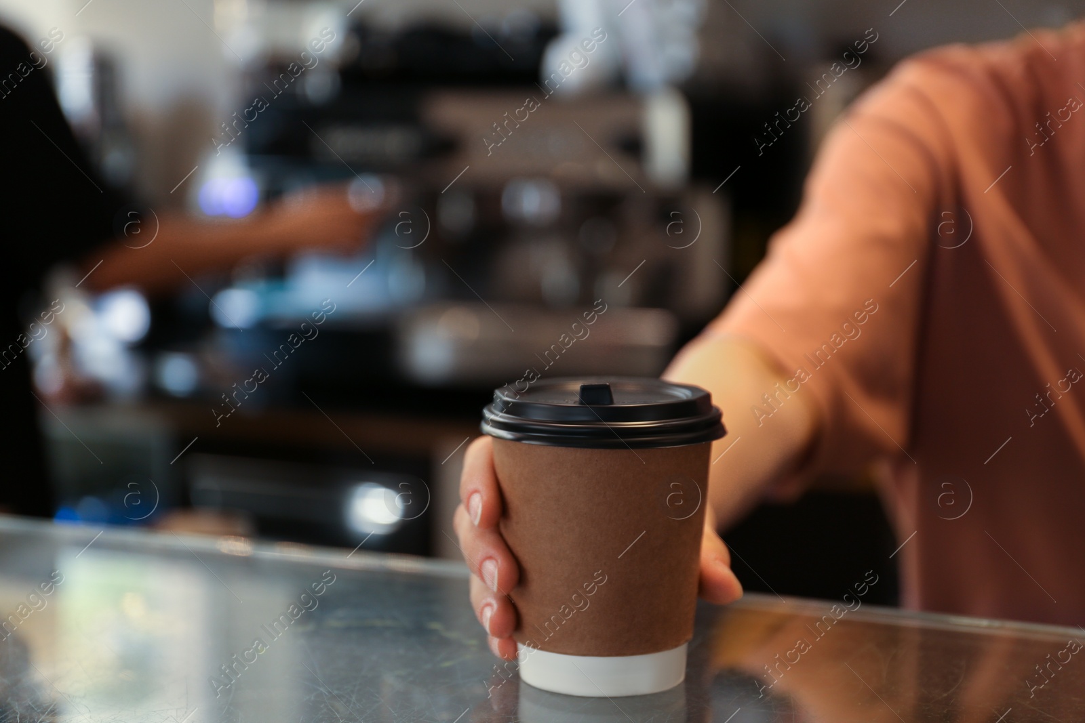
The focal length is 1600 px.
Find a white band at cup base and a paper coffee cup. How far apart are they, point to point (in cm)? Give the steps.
White band at cup base: pixel (601, 671), depth ≈ 61.9 cm
Paper coffee cup: pixel (605, 527), depth ≈ 60.3 cm
Offset in the image plane ≈ 5.8 cm
Depth offset = 61.9 - 60.3 = 1.6 cm
Distance = √(offset in the image plane² + depth offset²) = √(5.8² + 1.6²) = 6.0 cm
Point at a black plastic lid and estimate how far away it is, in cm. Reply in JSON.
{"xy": [603, 414], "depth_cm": 59.4}
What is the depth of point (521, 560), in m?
0.62
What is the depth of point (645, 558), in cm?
60.9
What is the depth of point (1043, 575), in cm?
89.9
